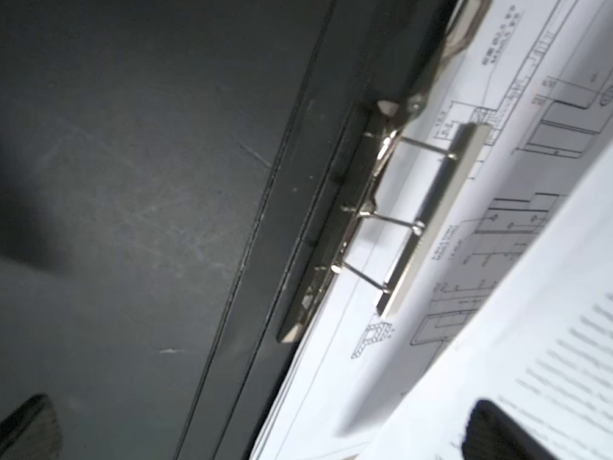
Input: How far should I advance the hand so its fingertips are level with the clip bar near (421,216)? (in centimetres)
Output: 5.5cm
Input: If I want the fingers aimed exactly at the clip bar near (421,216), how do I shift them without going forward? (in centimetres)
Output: Right by 4.9cm; up by 2.2cm
